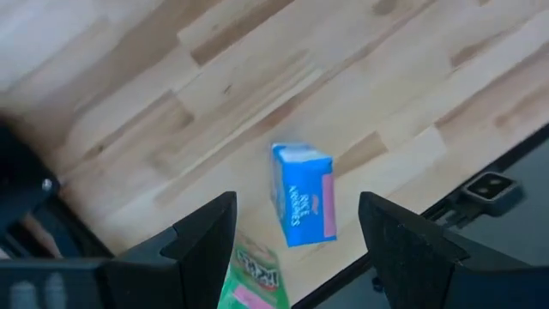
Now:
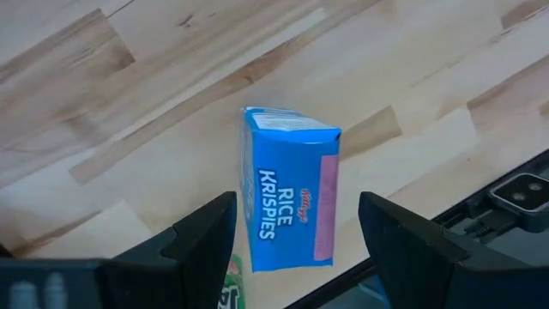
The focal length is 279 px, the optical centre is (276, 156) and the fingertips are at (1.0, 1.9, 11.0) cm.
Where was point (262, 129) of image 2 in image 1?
[287, 162]
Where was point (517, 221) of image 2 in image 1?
[483, 209]
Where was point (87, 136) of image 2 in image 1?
[165, 173]
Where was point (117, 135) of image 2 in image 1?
[185, 170]
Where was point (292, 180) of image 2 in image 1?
[307, 190]
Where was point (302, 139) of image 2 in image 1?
[310, 166]
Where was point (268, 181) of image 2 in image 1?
[293, 191]
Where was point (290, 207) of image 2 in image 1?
[307, 205]
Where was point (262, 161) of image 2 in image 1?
[289, 181]
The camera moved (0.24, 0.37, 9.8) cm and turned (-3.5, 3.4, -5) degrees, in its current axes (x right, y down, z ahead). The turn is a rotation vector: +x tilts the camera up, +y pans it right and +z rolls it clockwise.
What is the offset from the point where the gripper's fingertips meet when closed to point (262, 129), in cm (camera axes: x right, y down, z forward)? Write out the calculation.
In image 1: (287, 162)
Lens distortion: small
With the camera's turn undone = (287, 162) rotated by (3.5, -3.4, 5) degrees = (271, 145)
Shift in y = 145 - 129 = 16 px
Pixels from centre = 145 - 156 = -11 px
Depth = (focal length * move down - pixels from centre * move ahead) / shift = (279 * 0.37 - (-11) * 9.8) / 16 = (103.23 - (-107.8)) / 16 = 211.03 / 16 = 13.2 cm
Right of the camera = (x - centre x) * depth / focal length = (262 - 276) * 13.2 / 279 = -0.7 cm
Down from the camera = (y - centre y) * depth / focal length = (129 - 156) * 13.2 / 279 = -1.3 cm
Offset = (right, down, depth) - fingertips = (-0.7, -1.3, 13.2) - (1.0, 1.9, 11.0) = (-1.7, -3.2, 2.2) cm
Is that point where the fingertips would close? no
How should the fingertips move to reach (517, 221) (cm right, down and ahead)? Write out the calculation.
In image 1: (483, 209)
Lens distortion: small
With the camera's turn undone = (483, 209) rotated by (3.5, -3.4, 5) degrees = (452, 206)
Shift in x = 452 - 517 = -65 px
Pixels from centre = 452 - 276 = 176 px
Depth = (focal length * move right - pixels from centre * move ahead) / shift = (279 * 0.24 - 176 * 9.8) / (-65) = (66.96 - 1724.8) / (-65) = -1657.84 / (-65) = 25.5 cm
Right of the camera ≈ 22.4 cm
Down from the camera ≈ 6.0 cm
Offset = (right, down, depth) - fingertips = (22.4, 6.0, 25.5) - (1.0, 1.9, 11.0) = (21.4, 4.1, 14.5) cm
Is that point where the fingertips would close? no
